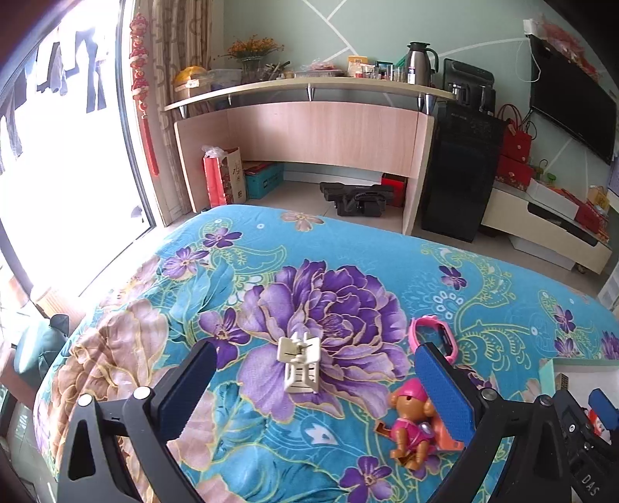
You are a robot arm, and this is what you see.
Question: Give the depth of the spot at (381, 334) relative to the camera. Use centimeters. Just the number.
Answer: 24.7

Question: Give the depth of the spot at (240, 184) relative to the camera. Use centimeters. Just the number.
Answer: 130.5

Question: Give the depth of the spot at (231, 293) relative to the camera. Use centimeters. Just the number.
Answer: 28.3

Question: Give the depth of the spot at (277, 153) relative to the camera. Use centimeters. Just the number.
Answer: 137.0

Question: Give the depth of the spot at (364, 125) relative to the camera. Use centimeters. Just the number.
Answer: 109.3

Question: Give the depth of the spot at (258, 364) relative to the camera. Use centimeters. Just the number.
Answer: 21.9

